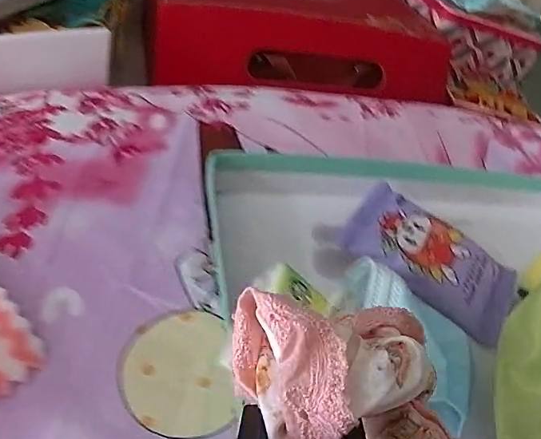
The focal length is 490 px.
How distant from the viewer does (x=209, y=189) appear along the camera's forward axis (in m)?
0.257

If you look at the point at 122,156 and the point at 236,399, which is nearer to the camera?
the point at 236,399

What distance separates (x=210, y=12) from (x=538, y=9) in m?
0.556

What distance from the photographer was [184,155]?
0.320 m

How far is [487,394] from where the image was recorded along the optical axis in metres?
0.220

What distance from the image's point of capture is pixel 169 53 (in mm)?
437

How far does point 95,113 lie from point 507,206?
31.3 centimetres

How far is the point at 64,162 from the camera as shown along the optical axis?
295 millimetres

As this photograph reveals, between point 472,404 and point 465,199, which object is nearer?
point 472,404

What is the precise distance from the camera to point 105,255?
0.817ft

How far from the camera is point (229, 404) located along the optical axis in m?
0.201

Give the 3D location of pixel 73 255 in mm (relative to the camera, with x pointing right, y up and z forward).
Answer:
(-104, -17, 244)

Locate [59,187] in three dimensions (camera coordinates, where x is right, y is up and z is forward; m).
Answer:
(-0.127, 0.023, 0.278)

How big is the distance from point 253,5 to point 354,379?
0.431 meters

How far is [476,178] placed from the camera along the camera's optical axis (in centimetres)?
32.6

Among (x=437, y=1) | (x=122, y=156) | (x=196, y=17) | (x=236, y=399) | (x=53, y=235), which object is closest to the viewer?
(x=236, y=399)

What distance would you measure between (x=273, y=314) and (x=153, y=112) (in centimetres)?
27.2

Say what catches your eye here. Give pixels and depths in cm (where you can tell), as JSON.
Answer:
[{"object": "teal-rimmed white tray", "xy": [361, 164], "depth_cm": 30.5}, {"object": "pink lace cloth", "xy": [296, 360]}, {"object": "red box", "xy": [287, 33], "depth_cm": 46.8}]
